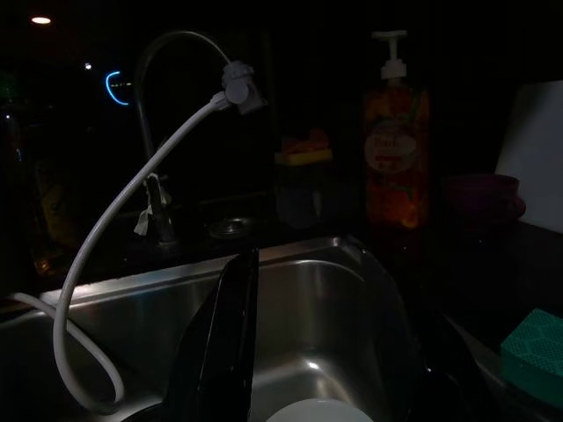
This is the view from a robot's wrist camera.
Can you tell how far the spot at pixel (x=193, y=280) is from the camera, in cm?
Around 47.9cm.
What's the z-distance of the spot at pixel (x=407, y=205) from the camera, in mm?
Around 478mm.
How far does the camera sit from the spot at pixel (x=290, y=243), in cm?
Around 52.2cm.
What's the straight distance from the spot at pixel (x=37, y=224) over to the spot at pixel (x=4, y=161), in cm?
Around 8.6cm.
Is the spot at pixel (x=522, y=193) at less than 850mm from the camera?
Yes.
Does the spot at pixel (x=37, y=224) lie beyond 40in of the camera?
No.
